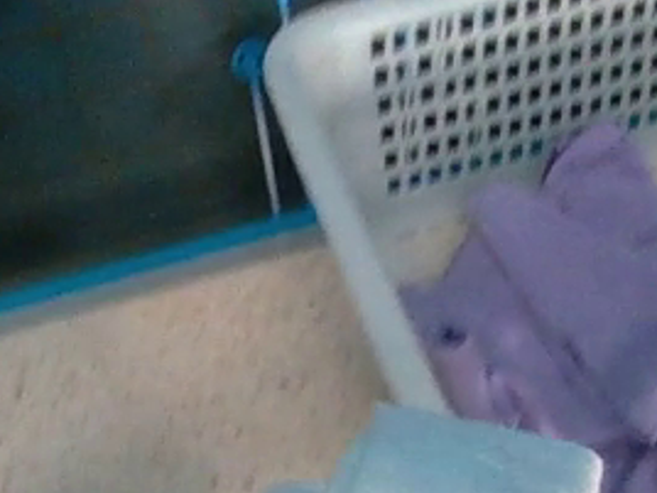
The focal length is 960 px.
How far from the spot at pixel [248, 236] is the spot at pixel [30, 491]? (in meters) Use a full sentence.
In the real scene, the spot at pixel [30, 491] and the spot at pixel [248, 236] are separated by 0.170 m, point to point.

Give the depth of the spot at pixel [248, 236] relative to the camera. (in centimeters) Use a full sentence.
The spot at pixel [248, 236] is at a depth of 49.1 cm.

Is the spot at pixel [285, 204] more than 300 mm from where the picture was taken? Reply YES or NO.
YES

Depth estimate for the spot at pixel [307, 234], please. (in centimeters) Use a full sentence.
Along the camera's viewing axis, the spot at pixel [307, 234] is 48.1 cm out.

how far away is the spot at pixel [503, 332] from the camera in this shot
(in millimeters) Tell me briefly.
The depth of the spot at pixel [503, 332] is 397 mm.

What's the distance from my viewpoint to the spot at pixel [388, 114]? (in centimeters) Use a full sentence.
The spot at pixel [388, 114] appears at a camera distance of 44.5 cm.

